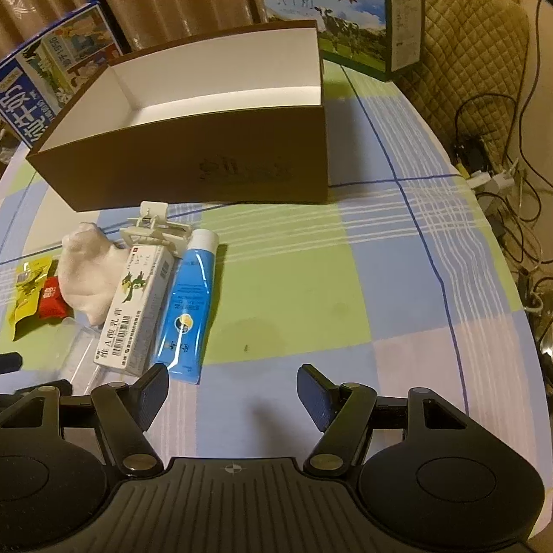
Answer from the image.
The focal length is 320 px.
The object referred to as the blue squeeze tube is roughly 14.0 cm long.
